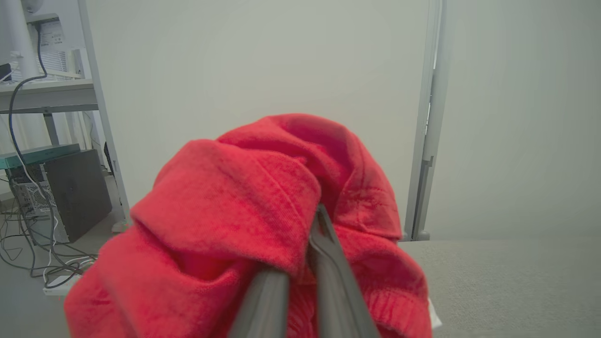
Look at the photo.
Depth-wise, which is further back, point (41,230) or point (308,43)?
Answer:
point (41,230)
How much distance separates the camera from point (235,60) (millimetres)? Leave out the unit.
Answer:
651
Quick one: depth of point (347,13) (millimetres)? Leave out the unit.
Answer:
615
